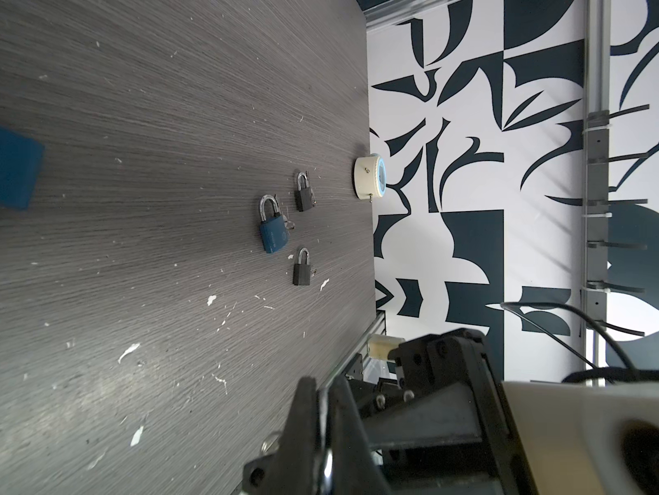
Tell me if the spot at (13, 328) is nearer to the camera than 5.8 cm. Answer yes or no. No.
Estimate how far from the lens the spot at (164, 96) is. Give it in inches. Maybe 8.5 in.
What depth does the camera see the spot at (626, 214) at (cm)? Looks like 55.4 cm.
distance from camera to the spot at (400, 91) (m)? 0.709 m, roughly.
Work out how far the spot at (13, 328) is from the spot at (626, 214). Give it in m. 0.855 m
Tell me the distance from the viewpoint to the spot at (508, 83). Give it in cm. 61.3 cm, roughly.
